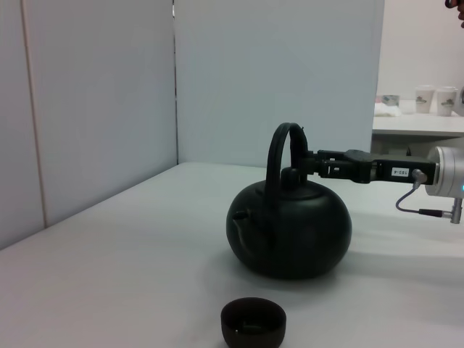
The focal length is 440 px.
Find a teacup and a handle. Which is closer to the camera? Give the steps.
Teacup: at (253, 322), depth ≈ 37.0 cm
Handle: at (279, 145), depth ≈ 43.2 cm
Depths: 37.0 < 43.2
Closer: teacup
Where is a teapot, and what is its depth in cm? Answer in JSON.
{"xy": [290, 228], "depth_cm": 42.4}
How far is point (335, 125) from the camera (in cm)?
85.3
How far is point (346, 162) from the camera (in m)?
0.475
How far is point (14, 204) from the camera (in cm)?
54.9
